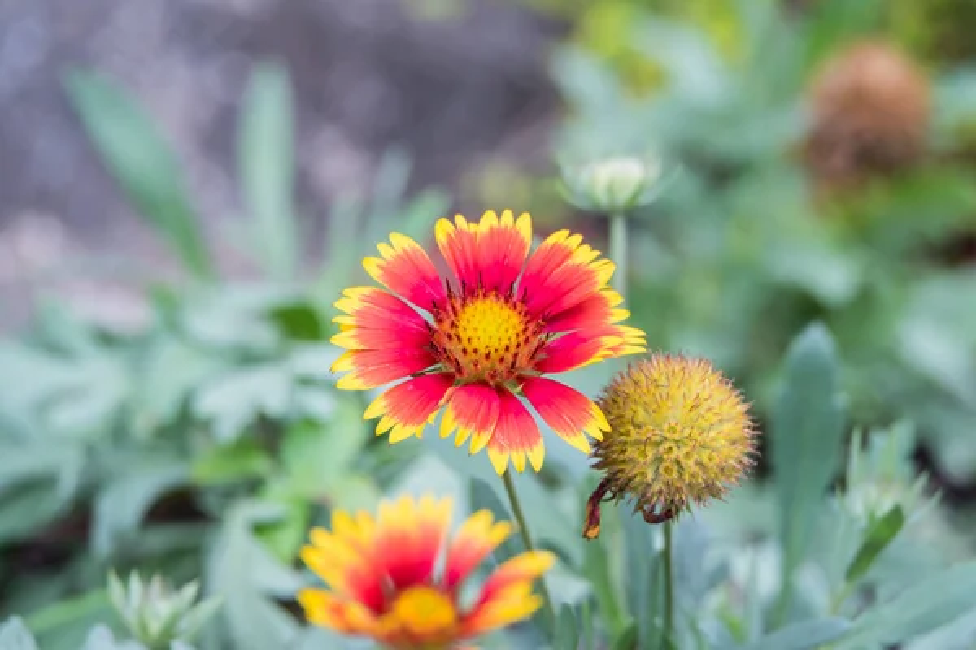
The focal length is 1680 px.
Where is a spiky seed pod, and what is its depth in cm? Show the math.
Position in the image: (669, 437)
Endpoints: (588, 538), (723, 376)
Size in the image = sqrt((723 - 588)**2 + (538 - 376)**2) = 211 px
Real size ~ 3.9 cm
Distance from the camera = focal length * real size / size in the image = 1680 * 3.9 / 211 = 31.1 cm
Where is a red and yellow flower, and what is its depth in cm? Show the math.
Position in the image: (485, 337)
Endpoints: (332, 340), (641, 333)
Size in the image = sqrt((641 - 332)**2 + (340 - 333)**2) = 309 px
Real size ~ 5.9 cm
Distance from the camera = focal length * real size / size in the image = 1680 * 5.9 / 309 = 32.1 cm
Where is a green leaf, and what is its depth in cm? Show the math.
Position in the image: (806, 441)
Endpoints: (783, 613), (815, 324)
Size in the image = sqrt((815 - 783)**2 + (613 - 324)**2) = 291 px
Real size ~ 7.2 cm
Distance from the camera = focal length * real size / size in the image = 1680 * 7.2 / 291 = 41.6 cm
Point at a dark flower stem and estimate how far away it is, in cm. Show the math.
Position in the image: (529, 545)
Endpoints: (505, 472), (555, 629)
Size in the image = sqrt((555 - 505)**2 + (629 - 472)**2) = 165 px
Real size ~ 3.1 cm
Distance from the camera = focal length * real size / size in the image = 1680 * 3.1 / 165 = 31.6 cm
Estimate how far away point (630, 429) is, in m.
0.313
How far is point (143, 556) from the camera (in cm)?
52.0
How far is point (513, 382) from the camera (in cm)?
32.5
